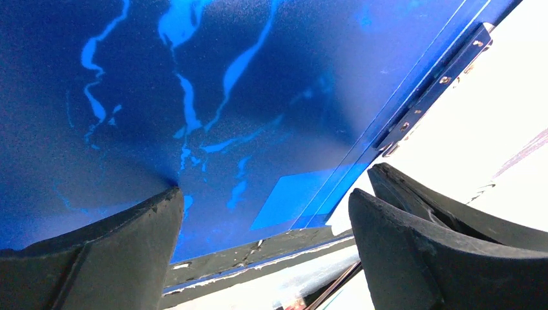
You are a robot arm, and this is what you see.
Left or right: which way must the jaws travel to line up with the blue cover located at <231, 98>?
left
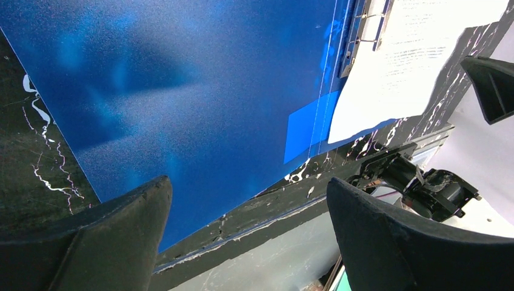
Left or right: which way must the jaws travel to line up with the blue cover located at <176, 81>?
left
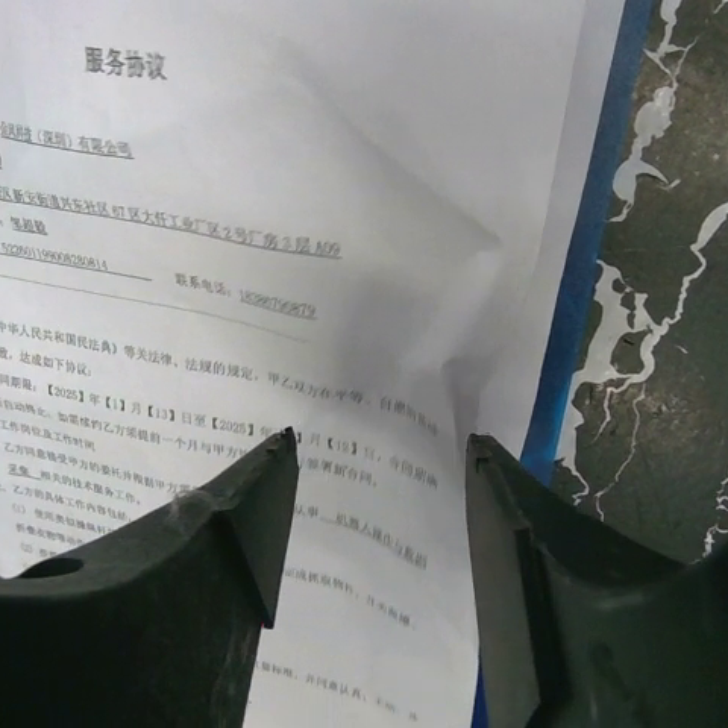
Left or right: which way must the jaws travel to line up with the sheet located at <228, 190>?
left
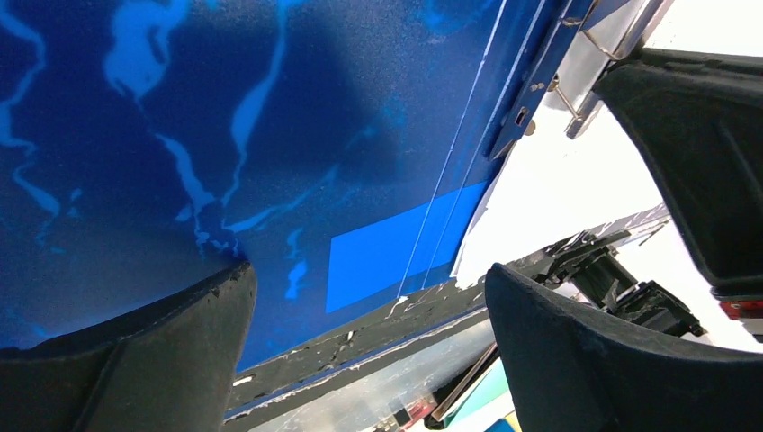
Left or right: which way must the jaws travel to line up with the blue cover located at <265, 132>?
left
